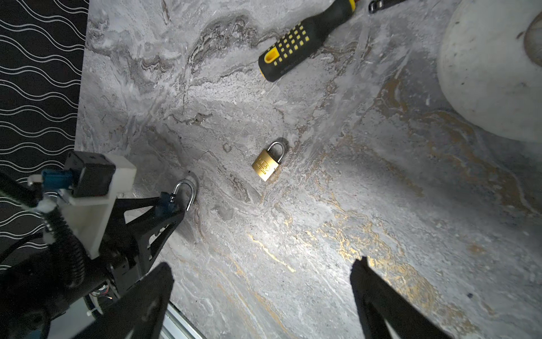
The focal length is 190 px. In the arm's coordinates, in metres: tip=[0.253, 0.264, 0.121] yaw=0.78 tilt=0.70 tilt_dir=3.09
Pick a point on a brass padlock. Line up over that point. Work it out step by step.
Brass padlock: at (264, 165)
Spot straight below the gripper: (313, 220)
Error right in the image ≈ -0.050 m
Error up in the image ≈ 0.053 m
Image right, in the arm's axes = (cos(yaw), sin(yaw)) = (cos(0.78), sin(0.78)) = (0.711, 0.703)
Image up, in the arm's axes = (-sin(yaw), cos(yaw)) = (-0.703, 0.711)
Move = error right × image right + error up × image up = -0.050 × (0.711, 0.703) + 0.053 × (-0.703, 0.711) = (-0.073, 0.003) m
Goal = tip + move = (0.253, 0.264) + (-0.073, 0.003) = (0.180, 0.267) m
Distance to move = √((-0.073)² + 0.003²) = 0.073 m
Lined up to begin with (within 0.02 m)? 0.073 ≥ 0.02, so no
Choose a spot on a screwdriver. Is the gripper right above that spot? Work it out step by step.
Screwdriver: at (303, 39)
Spot straight below the gripper: (313, 220)
Error right in the image ≈ -0.001 m
Error up in the image ≈ 0.157 m
Image right, in the arm's axes = (cos(yaw), sin(yaw)) = (cos(0.78), sin(0.78)) = (0.711, 0.703)
Image up, in the arm's axes = (-sin(yaw), cos(yaw)) = (-0.703, 0.711)
Move = error right × image right + error up × image up = -0.001 × (0.711, 0.703) + 0.157 × (-0.703, 0.711) = (-0.111, 0.111) m
Goal = tip + move = (0.253, 0.264) + (-0.111, 0.111) = (0.142, 0.375) m
Distance to move = √((-0.111)² + 0.111²) = 0.157 m
Lined up (within 0.02 m)? 0.157 ≥ 0.02, so no
